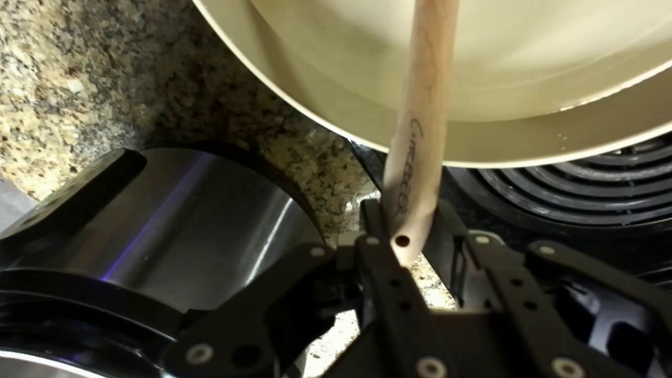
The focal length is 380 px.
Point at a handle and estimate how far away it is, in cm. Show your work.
Position in the image: (417, 153)
Edge pixels: (396, 128), (445, 136)
Span in the image = √((445 - 396)² + (136 - 128)²) = 50 px
Physical span ≈ 1.9 cm
Distance = focal length × physical span / span in the image = 380 × 1.9 / 50 = 14.4 cm
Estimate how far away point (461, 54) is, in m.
0.204
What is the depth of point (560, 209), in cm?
26.2
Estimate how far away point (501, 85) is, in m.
0.205
